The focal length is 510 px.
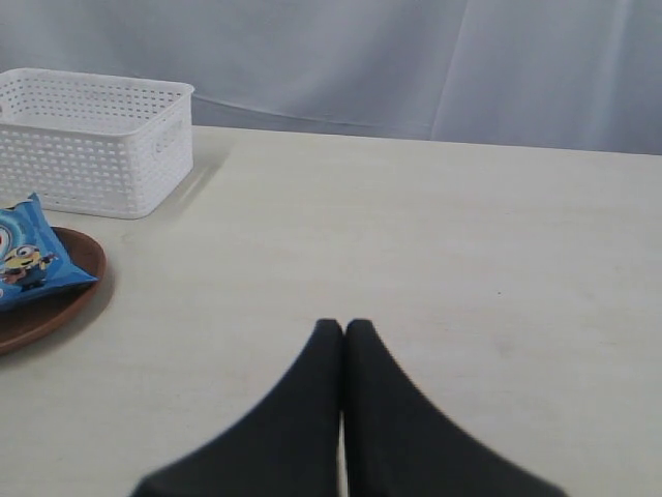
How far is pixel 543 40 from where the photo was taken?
0.775 meters

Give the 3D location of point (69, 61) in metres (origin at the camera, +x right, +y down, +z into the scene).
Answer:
(-0.447, -0.287, 0.885)

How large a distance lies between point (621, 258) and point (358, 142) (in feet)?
1.099

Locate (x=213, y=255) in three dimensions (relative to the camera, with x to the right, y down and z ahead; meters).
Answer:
(-0.104, 0.024, 0.454)

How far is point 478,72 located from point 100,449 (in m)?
0.729

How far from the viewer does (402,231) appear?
497 millimetres

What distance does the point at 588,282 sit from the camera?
1.449 ft

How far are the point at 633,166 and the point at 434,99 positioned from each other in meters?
0.312

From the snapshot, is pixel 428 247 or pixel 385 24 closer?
pixel 428 247

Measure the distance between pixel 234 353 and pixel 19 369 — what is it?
14.0 centimetres

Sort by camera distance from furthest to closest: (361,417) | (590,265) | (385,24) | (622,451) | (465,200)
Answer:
(385,24)
(465,200)
(590,265)
(622,451)
(361,417)

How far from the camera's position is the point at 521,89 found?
814 millimetres

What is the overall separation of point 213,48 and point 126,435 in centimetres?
69.2

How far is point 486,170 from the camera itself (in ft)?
2.021

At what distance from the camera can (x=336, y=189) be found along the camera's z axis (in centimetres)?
56.1

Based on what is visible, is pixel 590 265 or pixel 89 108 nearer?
pixel 590 265

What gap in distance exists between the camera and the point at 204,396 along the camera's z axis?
32.8cm

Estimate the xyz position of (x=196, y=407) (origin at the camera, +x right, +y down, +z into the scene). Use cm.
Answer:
(-8.4, 11.2, 32.0)

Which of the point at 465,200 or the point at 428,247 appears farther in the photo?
the point at 465,200

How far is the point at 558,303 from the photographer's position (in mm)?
417

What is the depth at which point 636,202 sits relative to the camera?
0.564 m

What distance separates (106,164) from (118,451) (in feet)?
0.841

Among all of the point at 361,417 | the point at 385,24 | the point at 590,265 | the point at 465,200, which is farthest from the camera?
the point at 385,24
